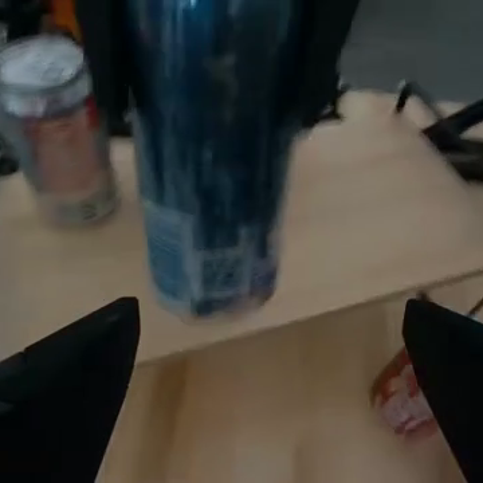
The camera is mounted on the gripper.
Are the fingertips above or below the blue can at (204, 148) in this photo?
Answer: below
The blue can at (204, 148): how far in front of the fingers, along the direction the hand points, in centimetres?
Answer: 2.3 cm
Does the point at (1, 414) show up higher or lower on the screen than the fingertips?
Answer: lower
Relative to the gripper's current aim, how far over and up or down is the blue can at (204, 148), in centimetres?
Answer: left: 1.9 cm, up: 4.0 cm
